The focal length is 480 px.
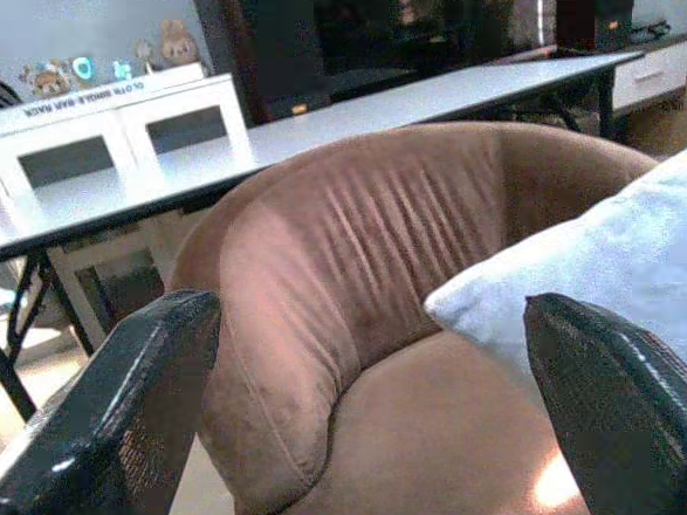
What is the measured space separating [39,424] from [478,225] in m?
0.85

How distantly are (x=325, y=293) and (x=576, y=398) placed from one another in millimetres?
681

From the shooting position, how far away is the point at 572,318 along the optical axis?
0.09 metres

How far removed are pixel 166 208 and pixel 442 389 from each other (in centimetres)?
56.5

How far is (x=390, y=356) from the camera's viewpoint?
837 mm

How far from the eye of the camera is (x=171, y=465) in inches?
3.00

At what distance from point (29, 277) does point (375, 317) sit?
68.4 cm

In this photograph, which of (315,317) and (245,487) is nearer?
(245,487)

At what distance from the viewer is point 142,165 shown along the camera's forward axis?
1263mm

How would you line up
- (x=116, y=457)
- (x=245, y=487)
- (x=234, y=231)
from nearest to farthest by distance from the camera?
1. (x=116, y=457)
2. (x=245, y=487)
3. (x=234, y=231)

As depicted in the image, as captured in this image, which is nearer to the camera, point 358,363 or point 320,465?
point 320,465

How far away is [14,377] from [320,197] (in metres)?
0.67

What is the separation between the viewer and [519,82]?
1.16 m

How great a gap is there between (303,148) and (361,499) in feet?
2.22

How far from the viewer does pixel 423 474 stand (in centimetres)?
56.6

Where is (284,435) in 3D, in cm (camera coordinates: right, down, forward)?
(-6.9, 21.1, 56.4)

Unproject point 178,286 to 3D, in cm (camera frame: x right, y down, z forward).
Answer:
(-21.7, 3.8, 63.0)

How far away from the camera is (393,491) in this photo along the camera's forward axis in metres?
0.56

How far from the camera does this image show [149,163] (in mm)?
1282

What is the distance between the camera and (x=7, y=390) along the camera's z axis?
87.7cm

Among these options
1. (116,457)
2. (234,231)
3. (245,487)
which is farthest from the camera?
(234,231)

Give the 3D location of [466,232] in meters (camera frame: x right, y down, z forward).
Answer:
(0.218, -0.044, 0.853)

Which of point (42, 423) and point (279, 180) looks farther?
point (279, 180)
